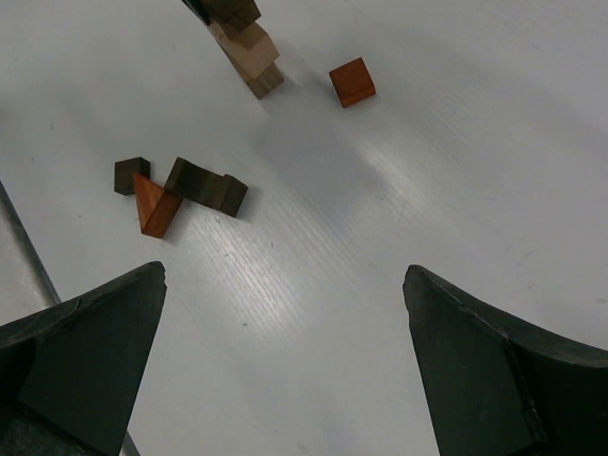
Left/right direction to push the reddish-brown cube seen at x=351, y=80 to the darker block seen at x=136, y=165: left.
Looking at the image, the darker block seen at x=136, y=165 is positioned relative to the reddish-brown cube seen at x=351, y=80 in this vertical direction: down.
